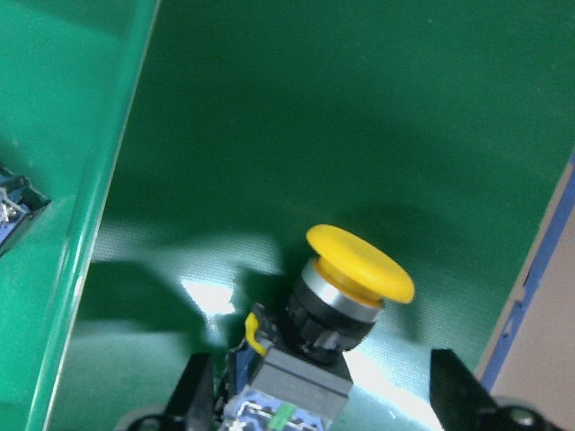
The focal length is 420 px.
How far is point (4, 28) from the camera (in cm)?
17.7
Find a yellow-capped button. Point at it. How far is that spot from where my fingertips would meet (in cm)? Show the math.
Where the fingertips would meet: pixel (320, 365), depth ≈ 16.0 cm
Yellow-capped button: pixel (356, 267), depth ≈ 12.7 cm
Forward = object depth - fingertip depth = 12.7 - 16.0 = -3.3 cm
Right of the fingertips ≈ 0.9 cm
Down from the fingertips ≈ -4.2 cm
Total distance = √(forward² + right² + down²) = √((-3.3)² + 0.9² + (-4.2)²) = 5.4 cm
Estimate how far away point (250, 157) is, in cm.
13.5
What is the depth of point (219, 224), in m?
0.139
